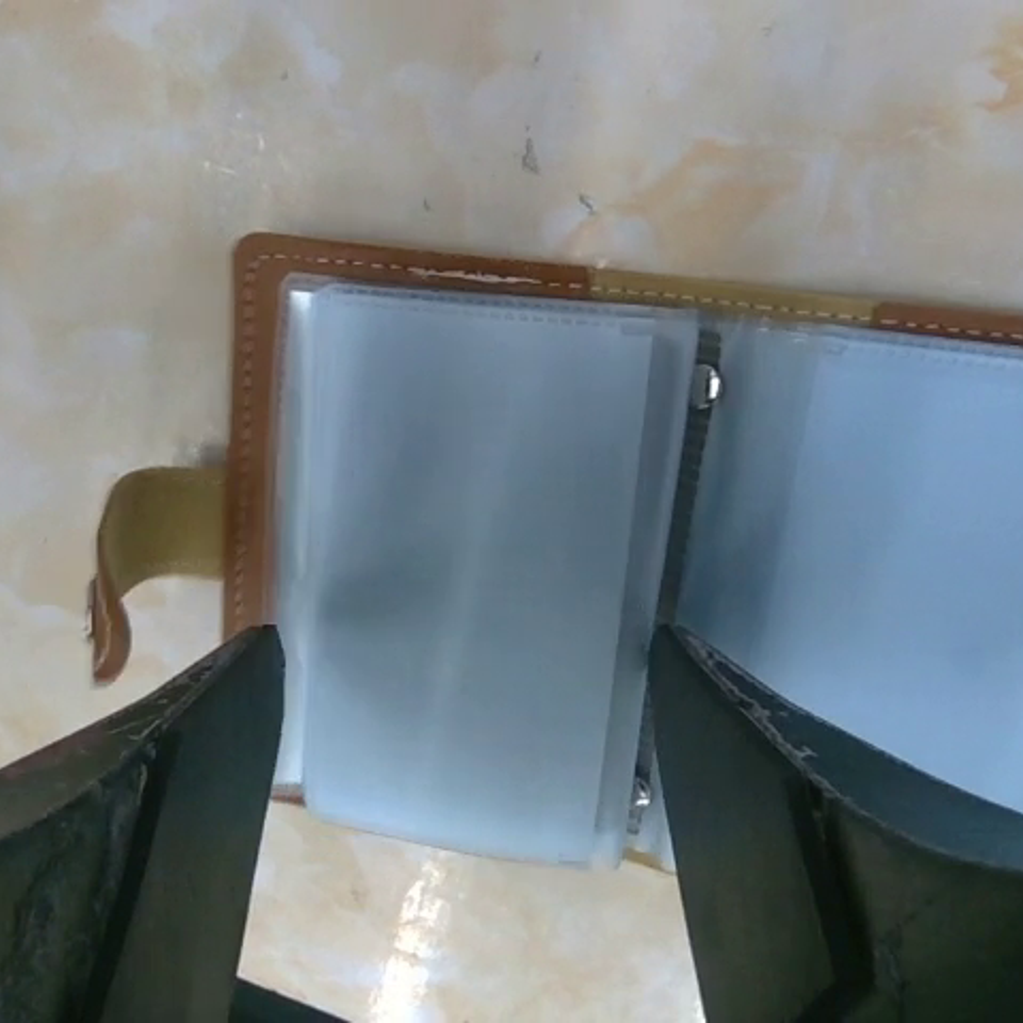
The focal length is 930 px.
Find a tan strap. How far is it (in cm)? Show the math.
Location: (160, 533)
Endpoints: (97, 573), (221, 575)
Span in the image = √((221 − 97)² + (575 − 573)²) = 124 px
True span ≈ 2.2 cm
Depth = focal length × true span ÷ span in the image = 930 × 2.2 ÷ 124 = 16.5 cm
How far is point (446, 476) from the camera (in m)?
0.147
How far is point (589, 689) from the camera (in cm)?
15.1
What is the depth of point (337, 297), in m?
0.144
